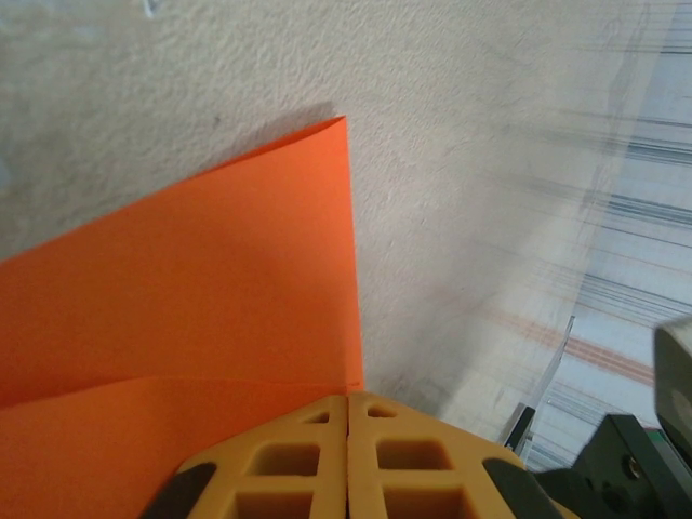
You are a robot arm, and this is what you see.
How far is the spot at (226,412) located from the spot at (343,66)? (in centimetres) Just about 5.8 cm.
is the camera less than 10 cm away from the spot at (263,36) Yes.
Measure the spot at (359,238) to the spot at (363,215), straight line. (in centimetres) About 0.5 cm, straight-line.
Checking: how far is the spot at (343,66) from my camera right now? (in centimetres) I'd say 6.6 cm.
